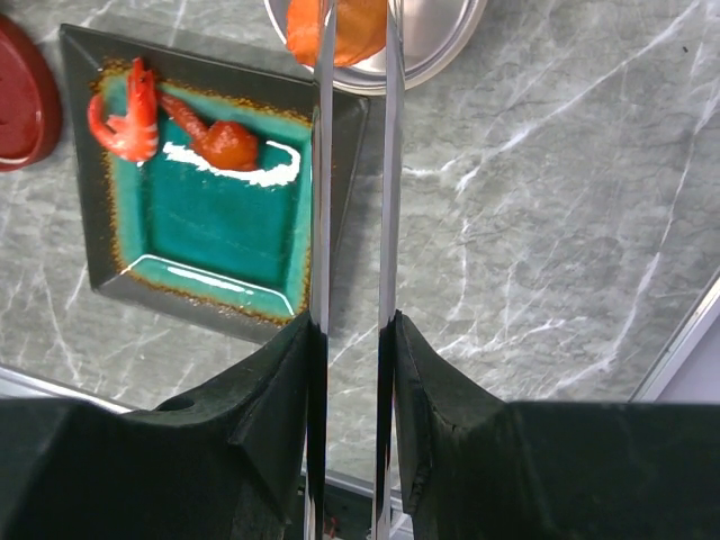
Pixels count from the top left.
Question: What's the camera depth reading for the surface at 354,257? Tell me briefly.
Answer: 0.340 metres from the camera.

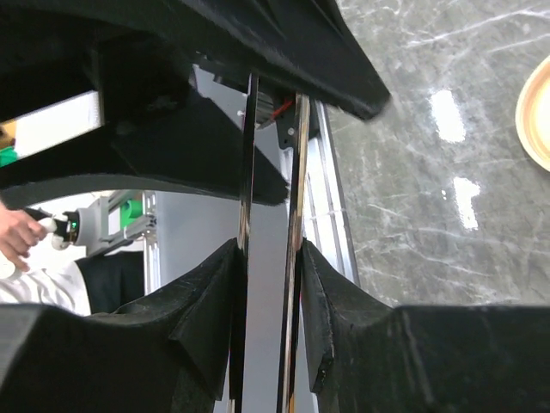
Question: What's the camera depth reading for the surface at 376,169? Tell me briefly.
Answer: 0.384 metres from the camera.

